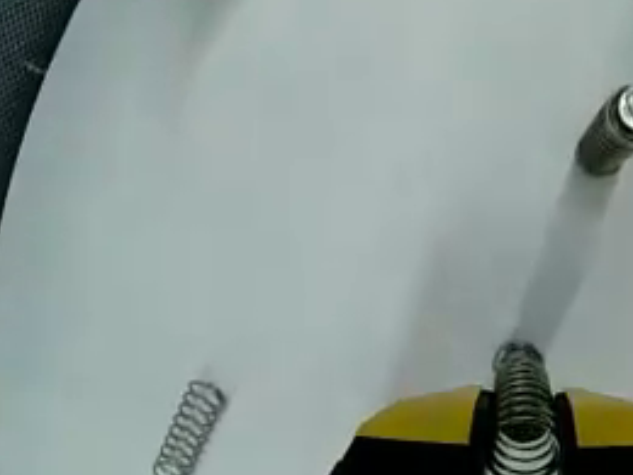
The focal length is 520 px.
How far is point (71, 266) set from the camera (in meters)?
0.230

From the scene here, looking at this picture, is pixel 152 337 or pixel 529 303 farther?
pixel 152 337

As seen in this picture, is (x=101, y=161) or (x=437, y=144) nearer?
(x=437, y=144)

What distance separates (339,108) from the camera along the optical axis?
18.3cm

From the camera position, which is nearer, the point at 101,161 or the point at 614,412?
the point at 614,412

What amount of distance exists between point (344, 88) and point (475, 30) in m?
0.052

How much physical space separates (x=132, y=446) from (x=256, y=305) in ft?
0.329

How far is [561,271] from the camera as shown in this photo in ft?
0.505

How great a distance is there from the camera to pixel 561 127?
0.155m

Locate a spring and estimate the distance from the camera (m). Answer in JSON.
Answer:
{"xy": [522, 437], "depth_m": 0.100}

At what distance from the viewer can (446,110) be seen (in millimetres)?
169

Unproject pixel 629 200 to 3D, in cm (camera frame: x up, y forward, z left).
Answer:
(1.1, 14.6, -10.1)

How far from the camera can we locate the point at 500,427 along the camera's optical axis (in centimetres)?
10.3

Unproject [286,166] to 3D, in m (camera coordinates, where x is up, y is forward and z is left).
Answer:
(0.025, 0.190, 0.012)

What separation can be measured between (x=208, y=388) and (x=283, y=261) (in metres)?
0.061

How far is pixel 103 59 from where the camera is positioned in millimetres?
230

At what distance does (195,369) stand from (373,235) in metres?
0.092

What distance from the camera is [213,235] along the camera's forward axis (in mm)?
200
